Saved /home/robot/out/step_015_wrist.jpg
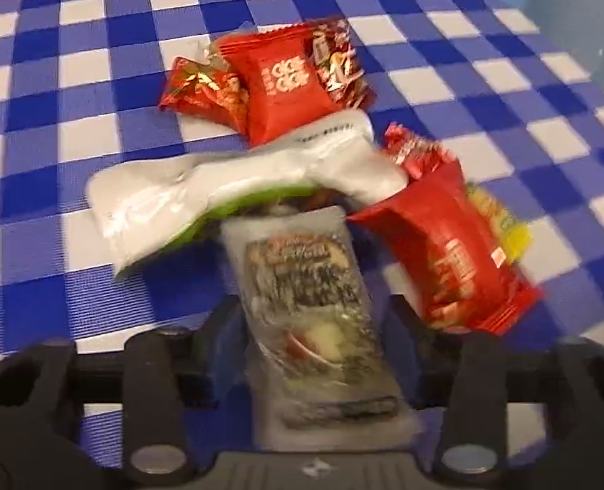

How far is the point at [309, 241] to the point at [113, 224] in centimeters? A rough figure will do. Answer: About 7cm.
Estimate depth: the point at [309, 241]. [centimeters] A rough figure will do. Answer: The camera is 17cm from the point at [309, 241].
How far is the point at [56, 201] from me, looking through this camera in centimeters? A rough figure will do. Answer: Roughly 20cm from the viewpoint.
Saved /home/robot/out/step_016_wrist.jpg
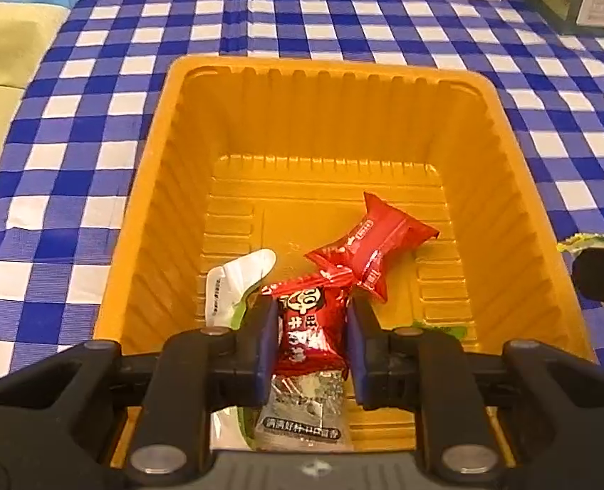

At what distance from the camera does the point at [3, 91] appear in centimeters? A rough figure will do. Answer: The depth is 94cm.
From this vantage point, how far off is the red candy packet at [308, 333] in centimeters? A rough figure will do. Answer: It's 14cm away.
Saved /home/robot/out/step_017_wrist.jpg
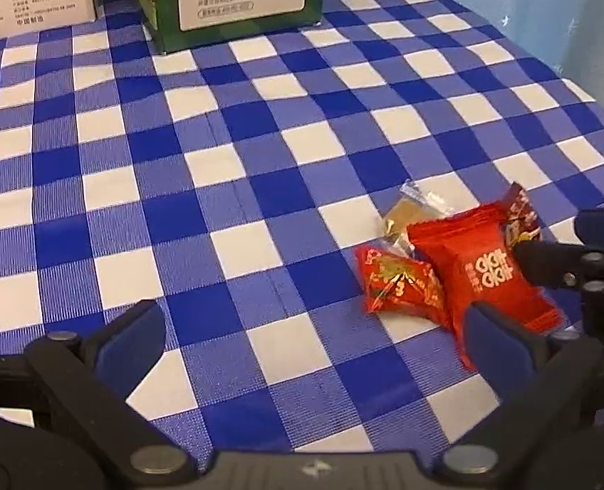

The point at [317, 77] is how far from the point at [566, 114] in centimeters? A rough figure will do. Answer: Approximately 18cm.
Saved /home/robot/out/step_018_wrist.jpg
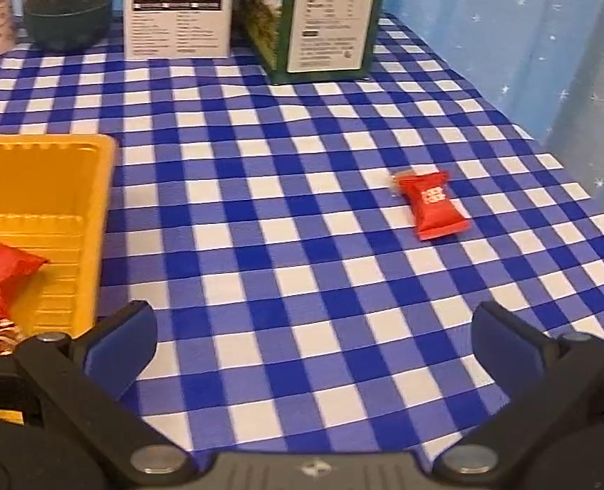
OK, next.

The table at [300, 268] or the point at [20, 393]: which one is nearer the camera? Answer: The point at [20, 393] sits closer.
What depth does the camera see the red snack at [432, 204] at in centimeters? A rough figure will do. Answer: I'd say 46cm.
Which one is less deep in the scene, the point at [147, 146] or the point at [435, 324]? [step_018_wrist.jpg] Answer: Looks like the point at [435, 324].
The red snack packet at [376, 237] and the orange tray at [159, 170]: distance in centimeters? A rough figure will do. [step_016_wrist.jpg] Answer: It comes to 12cm.
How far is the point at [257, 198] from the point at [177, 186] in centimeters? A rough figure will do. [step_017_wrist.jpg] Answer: 4cm or so.
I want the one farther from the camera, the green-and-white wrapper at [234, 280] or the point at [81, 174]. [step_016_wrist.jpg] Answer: The point at [81, 174] is the more distant one.
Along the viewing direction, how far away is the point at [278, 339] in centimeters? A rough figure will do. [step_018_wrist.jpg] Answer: The point at [278, 339] sits about 37cm away.
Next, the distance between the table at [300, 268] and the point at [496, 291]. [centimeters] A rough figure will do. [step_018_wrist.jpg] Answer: Roughly 17cm.
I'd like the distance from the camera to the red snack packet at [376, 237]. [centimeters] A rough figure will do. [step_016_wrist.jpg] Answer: Close to 29cm.
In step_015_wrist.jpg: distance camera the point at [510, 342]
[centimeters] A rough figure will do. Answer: Somewhere near 18cm.
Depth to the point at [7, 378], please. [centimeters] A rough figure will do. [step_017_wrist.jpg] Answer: Maybe 8cm.
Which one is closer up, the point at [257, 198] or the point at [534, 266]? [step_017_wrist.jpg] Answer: Pretty sure it's the point at [534, 266].
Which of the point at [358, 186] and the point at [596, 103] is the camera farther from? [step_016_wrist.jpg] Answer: The point at [596, 103] is the farther one.
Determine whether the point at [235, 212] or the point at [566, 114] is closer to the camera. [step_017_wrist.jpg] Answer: It looks like the point at [235, 212] is nearer.
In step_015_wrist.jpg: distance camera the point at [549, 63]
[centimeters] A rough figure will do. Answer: Looks like 30cm.
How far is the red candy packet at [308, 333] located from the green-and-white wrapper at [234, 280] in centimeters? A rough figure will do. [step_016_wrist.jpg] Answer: About 14cm apart.
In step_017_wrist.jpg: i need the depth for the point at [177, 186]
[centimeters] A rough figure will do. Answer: 27cm or so.
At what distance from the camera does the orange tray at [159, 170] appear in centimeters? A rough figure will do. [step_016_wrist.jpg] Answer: Roughly 27cm.
